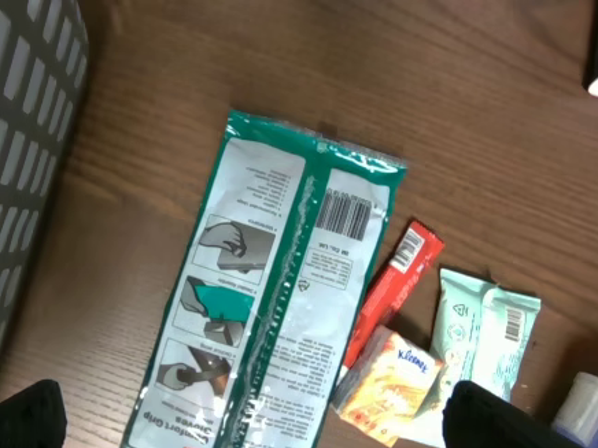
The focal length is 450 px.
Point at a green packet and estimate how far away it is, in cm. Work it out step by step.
Pixel: (296, 207)
Edge pixels: (171, 298), (343, 354)
Size in the image = sqrt((343 - 171)**2 + (354 - 298)**2) = 181 px
Physical size ~ 13.1 cm
Depth = focal length * physical size / size in the image = 450 * 13.1 / 181 = 32.6 cm
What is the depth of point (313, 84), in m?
0.347
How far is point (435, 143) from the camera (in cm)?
35.5
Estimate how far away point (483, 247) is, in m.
0.357
